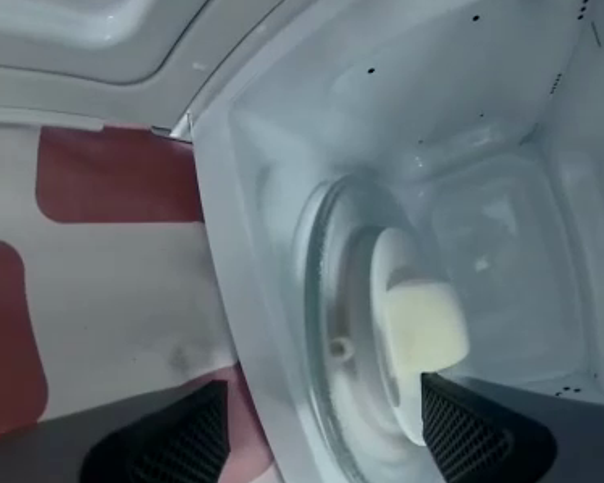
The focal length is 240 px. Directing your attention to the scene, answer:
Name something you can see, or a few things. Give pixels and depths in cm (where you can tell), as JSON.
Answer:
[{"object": "glass turntable", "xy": [348, 390]}, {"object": "white plate", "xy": [393, 257], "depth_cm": 15.4}]

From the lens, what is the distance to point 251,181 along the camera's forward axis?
10.1cm

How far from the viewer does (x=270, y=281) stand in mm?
92

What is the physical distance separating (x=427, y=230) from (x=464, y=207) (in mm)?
52

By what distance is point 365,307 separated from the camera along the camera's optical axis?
12.1 centimetres

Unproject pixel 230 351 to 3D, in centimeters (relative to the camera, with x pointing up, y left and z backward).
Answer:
(-5.5, 3.7, -11.6)

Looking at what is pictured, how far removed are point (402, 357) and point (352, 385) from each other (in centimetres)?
3.8

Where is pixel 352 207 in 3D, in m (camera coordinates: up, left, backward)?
(0.023, -0.034, -0.160)

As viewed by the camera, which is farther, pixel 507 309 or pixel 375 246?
pixel 507 309

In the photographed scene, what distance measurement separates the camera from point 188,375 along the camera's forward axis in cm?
9.7

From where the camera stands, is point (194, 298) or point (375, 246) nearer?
point (194, 298)

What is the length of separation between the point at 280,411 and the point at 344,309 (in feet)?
0.186

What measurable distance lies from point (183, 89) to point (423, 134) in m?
0.202

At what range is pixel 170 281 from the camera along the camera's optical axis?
0.352 feet

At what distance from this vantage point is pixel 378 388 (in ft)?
0.351

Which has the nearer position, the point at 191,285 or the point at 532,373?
the point at 191,285

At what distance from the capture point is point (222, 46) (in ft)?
0.244

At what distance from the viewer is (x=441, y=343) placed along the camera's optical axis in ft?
0.406
